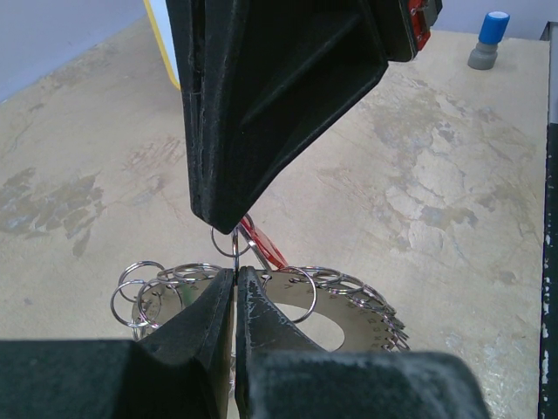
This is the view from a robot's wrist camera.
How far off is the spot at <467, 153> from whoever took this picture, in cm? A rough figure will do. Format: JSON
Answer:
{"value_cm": 40}
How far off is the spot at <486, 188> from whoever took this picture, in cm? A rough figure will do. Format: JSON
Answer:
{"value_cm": 37}
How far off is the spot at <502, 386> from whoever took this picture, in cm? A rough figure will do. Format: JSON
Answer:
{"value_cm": 25}
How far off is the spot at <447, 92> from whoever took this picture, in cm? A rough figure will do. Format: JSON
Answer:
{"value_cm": 48}
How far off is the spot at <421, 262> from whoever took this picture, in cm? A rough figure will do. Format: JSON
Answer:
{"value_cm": 31}
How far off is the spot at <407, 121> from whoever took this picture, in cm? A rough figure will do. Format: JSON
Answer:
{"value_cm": 45}
